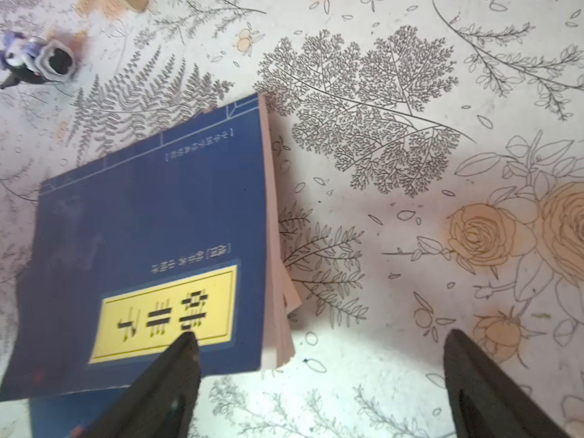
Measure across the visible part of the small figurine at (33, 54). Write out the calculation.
Real span ≈ 3.9 cm
Edges: (31, 37), (37, 84)
Span in pixels = √((37 − 31)² + (84 − 37)²) = 47 px
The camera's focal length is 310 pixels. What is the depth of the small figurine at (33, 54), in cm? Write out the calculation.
Depth = focal length × real span ÷ span in pixels = 310 × 3.9 ÷ 47 = 25.7 cm
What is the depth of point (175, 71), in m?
0.23
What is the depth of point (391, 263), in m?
0.15
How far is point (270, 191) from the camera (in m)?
0.15
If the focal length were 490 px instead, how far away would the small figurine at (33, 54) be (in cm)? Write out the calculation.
Depth = focal length × real span ÷ span in pixels = 490 × 3.9 ÷ 47 = 40.7 cm
